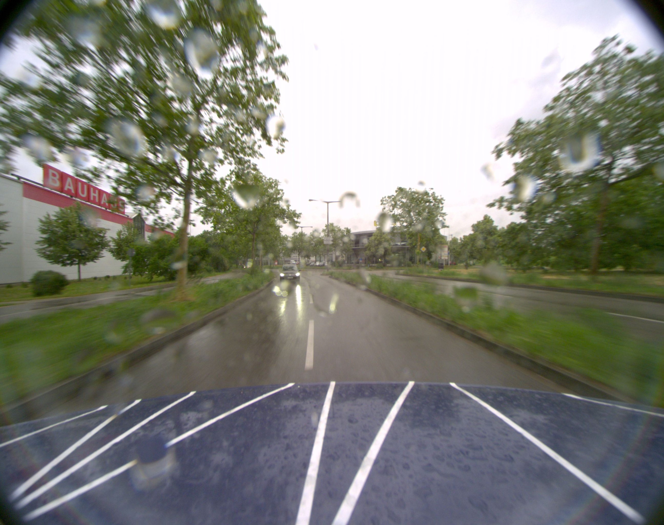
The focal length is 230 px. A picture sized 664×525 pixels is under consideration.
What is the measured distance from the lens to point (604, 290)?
917 cm

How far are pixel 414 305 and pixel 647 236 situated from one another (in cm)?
2528

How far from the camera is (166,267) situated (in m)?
20.0

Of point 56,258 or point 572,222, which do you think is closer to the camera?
point 56,258

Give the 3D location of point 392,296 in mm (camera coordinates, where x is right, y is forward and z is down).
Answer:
(2284, 8967, 1211)

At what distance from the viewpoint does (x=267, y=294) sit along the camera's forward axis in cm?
1348

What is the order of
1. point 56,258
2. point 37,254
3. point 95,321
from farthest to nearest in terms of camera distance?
point 37,254
point 56,258
point 95,321

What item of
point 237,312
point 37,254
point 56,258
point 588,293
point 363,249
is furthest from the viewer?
point 363,249

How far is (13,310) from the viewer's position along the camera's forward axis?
8268mm

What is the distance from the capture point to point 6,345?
13.8ft

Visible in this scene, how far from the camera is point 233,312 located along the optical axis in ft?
28.9

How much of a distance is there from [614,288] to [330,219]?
83.1 ft

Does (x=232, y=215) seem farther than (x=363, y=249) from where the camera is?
No

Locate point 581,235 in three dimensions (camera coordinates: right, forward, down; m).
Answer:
(23.61, 22.21, -2.77)

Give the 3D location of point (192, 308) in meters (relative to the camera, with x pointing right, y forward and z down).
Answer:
(-4.89, 8.11, 1.49)

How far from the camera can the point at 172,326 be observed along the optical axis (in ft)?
18.6

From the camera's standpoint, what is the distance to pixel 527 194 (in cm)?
1459

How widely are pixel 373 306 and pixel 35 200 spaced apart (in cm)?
3223

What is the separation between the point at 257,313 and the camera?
8.44 metres

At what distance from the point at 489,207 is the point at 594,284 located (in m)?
7.00

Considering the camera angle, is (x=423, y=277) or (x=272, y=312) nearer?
(x=272, y=312)

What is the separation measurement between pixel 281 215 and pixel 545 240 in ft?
80.6

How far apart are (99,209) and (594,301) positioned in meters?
45.8
